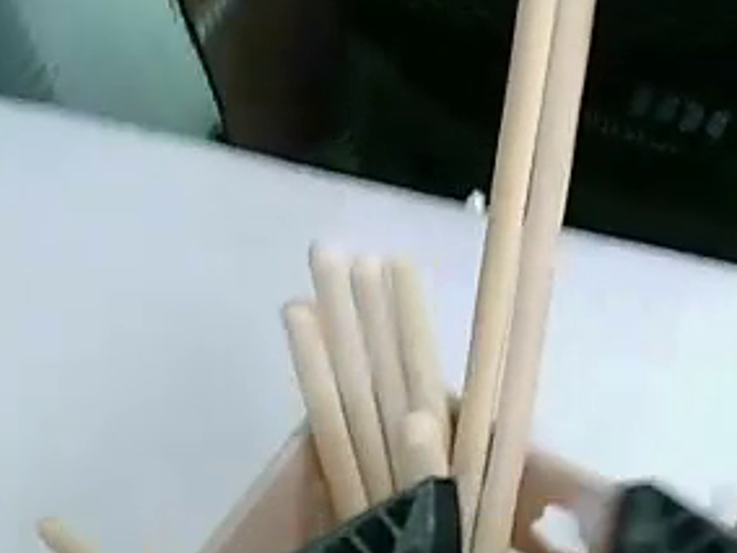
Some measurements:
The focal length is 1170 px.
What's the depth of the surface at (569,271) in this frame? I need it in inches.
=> 16.4 in
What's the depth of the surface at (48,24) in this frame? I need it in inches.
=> 42.2 in
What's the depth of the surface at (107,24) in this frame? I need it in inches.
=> 44.7 in
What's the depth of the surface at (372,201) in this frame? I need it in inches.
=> 17.7 in
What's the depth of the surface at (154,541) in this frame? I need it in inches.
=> 14.4 in
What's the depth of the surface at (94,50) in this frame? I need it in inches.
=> 44.5 in
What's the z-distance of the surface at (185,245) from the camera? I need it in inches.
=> 17.5 in
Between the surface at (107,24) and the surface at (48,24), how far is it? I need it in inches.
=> 2.9 in
